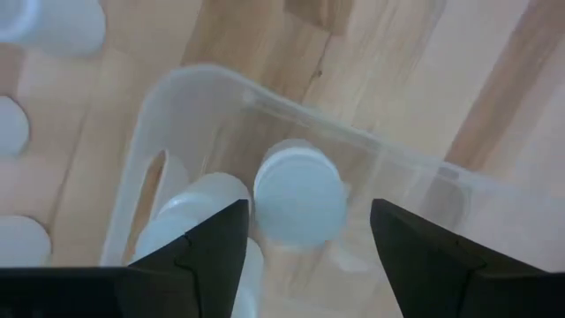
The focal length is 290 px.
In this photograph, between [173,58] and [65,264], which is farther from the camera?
[65,264]

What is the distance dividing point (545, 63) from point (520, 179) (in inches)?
2.88

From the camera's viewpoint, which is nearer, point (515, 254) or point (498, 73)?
point (498, 73)

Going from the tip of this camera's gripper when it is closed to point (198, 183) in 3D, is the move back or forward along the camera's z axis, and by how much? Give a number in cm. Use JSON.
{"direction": "forward", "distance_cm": 4.7}

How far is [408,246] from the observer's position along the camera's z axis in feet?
0.261

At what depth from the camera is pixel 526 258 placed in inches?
7.79

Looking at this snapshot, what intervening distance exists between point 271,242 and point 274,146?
6.5 cm

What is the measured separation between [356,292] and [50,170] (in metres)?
0.220

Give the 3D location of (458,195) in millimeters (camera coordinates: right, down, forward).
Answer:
(116, 22, 189)

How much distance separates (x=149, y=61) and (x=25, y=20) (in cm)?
5.9

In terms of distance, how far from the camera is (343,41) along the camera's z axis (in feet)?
0.559

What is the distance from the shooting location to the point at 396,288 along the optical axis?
0.286ft

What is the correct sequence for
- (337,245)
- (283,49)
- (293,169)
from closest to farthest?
1. (293,169)
2. (283,49)
3. (337,245)

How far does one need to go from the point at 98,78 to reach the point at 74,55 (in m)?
0.016

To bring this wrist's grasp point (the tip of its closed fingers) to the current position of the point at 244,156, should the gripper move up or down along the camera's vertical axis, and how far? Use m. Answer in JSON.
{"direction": "up", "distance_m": 0.022}

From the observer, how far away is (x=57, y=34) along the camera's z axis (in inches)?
5.41

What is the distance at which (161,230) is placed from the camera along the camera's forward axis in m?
0.114

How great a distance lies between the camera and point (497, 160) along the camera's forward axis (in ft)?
0.606

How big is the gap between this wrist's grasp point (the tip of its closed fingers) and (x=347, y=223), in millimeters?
92

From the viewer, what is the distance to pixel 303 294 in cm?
20.2

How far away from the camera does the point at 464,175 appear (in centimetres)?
18.6

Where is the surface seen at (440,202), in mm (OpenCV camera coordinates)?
(105, 27, 190)

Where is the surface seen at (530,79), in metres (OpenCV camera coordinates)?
(0.152, -0.051, 0.175)

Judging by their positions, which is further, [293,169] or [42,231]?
[42,231]

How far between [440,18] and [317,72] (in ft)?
0.258

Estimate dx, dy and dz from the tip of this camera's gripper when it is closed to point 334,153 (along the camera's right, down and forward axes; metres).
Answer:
(0.022, -0.024, 0.074)

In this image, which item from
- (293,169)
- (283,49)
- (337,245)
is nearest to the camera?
(293,169)
